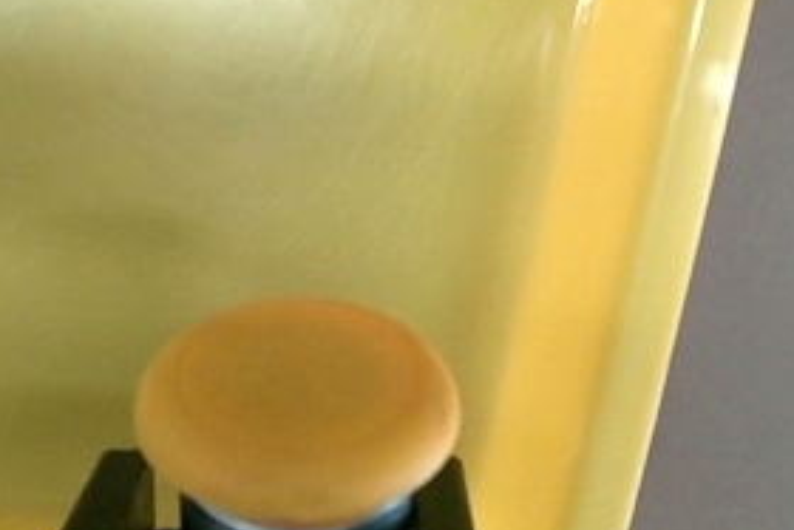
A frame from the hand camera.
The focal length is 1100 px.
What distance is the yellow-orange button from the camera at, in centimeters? 13.3 cm
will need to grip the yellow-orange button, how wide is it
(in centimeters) 3.9 cm
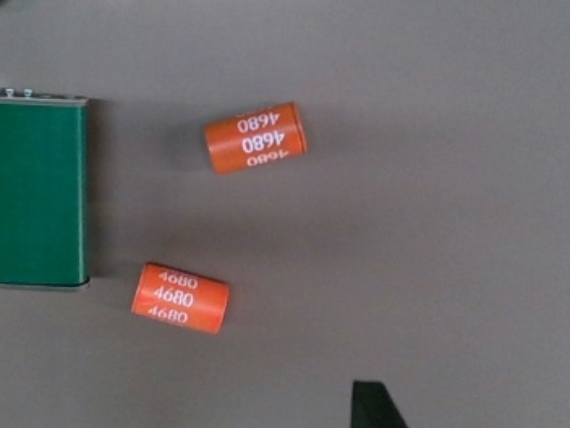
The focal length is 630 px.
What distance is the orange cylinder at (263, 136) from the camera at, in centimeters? 51.8 cm
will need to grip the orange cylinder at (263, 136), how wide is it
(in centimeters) 4.3 cm
